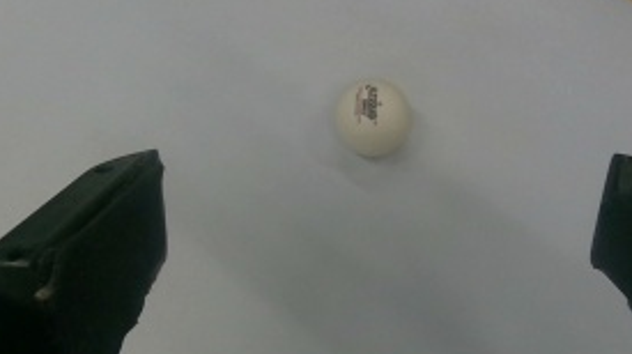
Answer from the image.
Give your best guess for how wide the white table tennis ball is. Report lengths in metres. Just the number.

0.036

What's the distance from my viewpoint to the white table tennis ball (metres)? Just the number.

0.241

